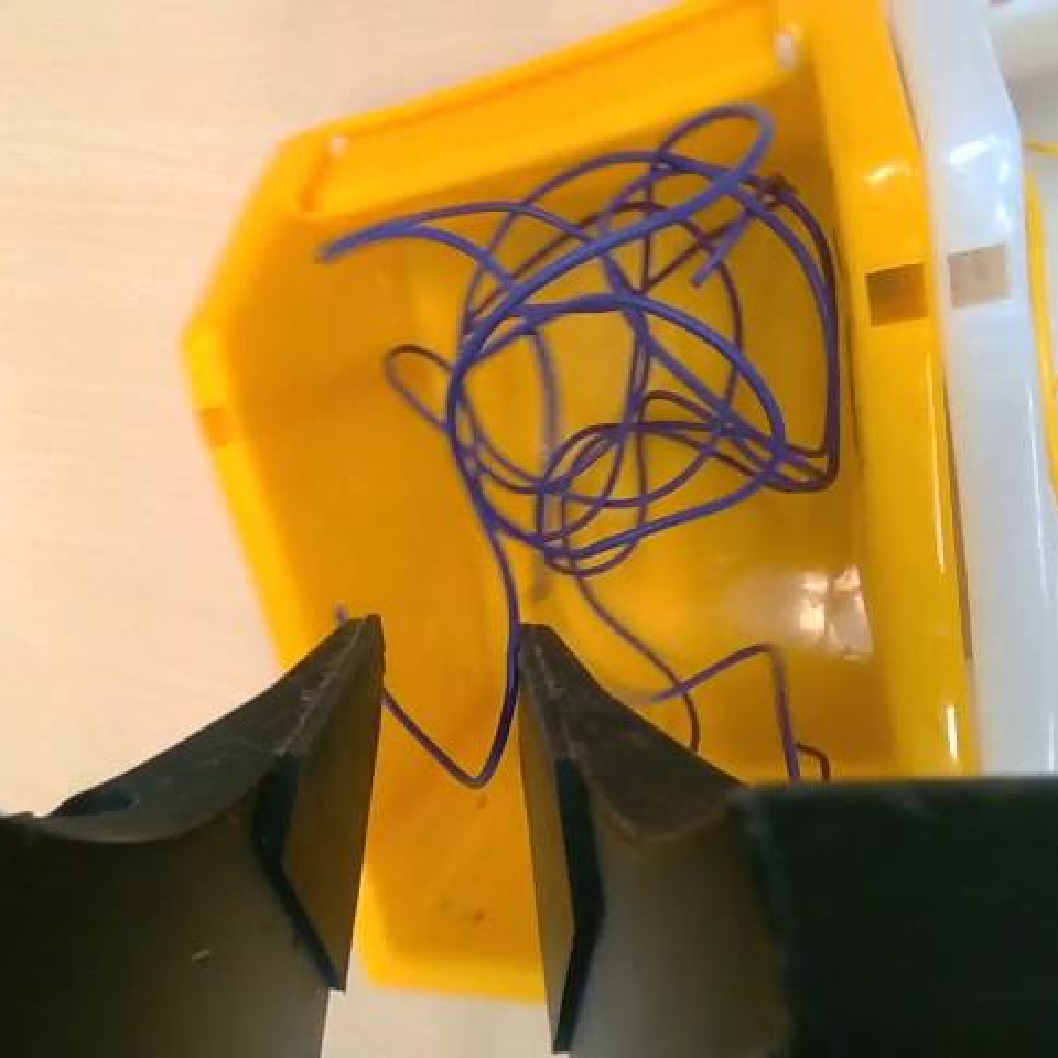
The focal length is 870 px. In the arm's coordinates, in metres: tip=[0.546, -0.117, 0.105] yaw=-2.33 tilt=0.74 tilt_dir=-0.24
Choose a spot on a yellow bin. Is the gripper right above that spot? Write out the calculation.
Yellow bin: at (265, 463)
Spot straight below the gripper: (578, 534)
Gap right in the picture ≈ -0.041 m
Gap up in the picture ≈ 0.026 m
Picture right, in the arm's axes = (cos(yaw), sin(yaw)) = (cos(-2.33), sin(-2.33)) = (-0.688, -0.725)
Picture up, in the arm's axes = (-sin(yaw), cos(yaw)) = (0.725, -0.688)
Move = gap right · picture right + gap up · picture up = -0.041 · (-0.688, -0.725) + 0.026 · (0.725, -0.688) = (0.047, 0.012) m
Goal = tip + move = (0.546, -0.117) + (0.047, 0.012) = (0.593, -0.105) m
Distance to move = √(0.047² + 0.012²) = 0.049 m
Lined up (within 0.02 m)? 0.049 ≥ 0.02, so no
